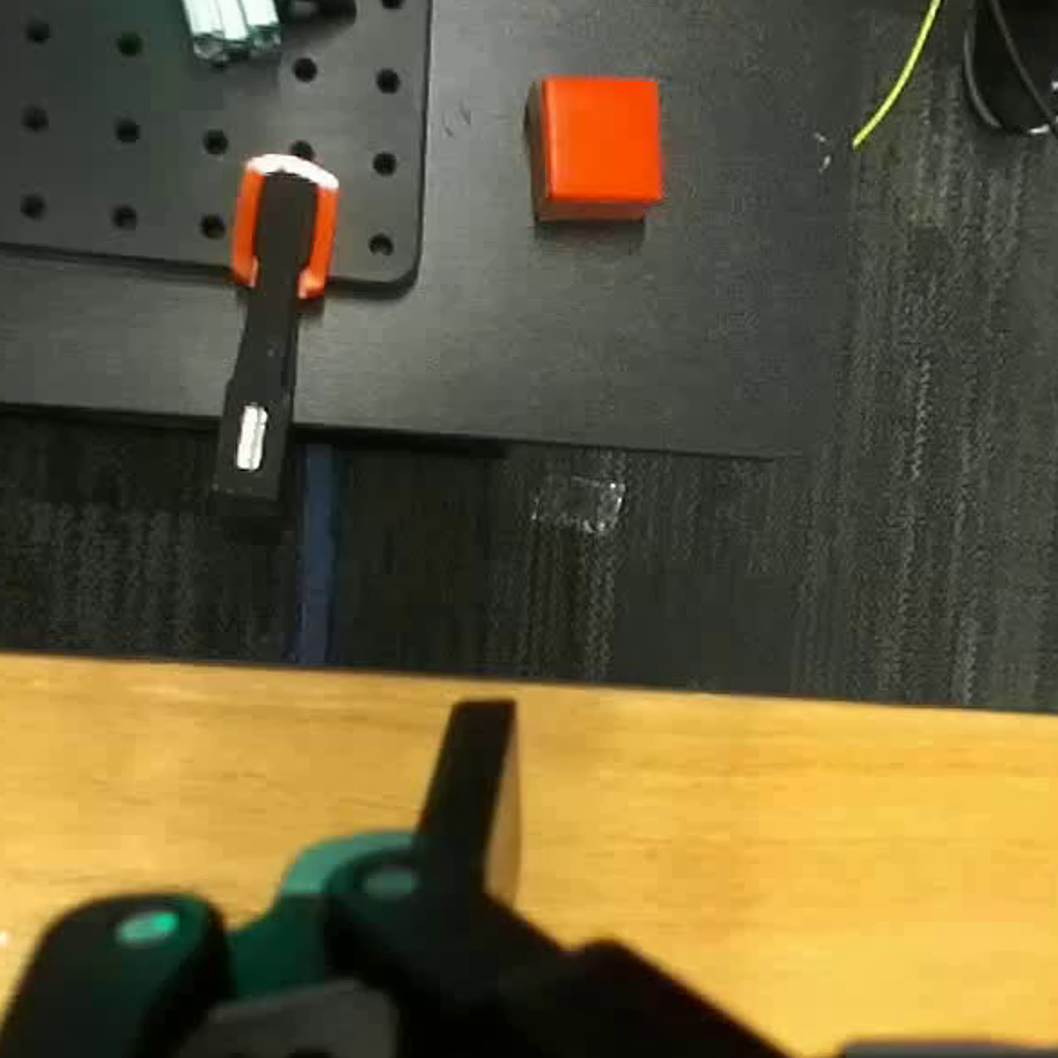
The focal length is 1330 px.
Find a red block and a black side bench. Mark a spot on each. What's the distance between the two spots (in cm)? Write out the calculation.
Red block: at (596, 147), depth ≈ 42.7 cm
Black side bench: at (28, 323), depth ≈ 41.0 cm
Difference across the image ≈ 18.5 cm
Depth difference = 42.7 - 41.0 = 1.7 cm
Distance = √(difference across the image² + depth difference²) = √(18.5² + 1.7²) = 18.6 cm
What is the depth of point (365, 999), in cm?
10.9
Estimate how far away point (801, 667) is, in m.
1.31
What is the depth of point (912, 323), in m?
1.32
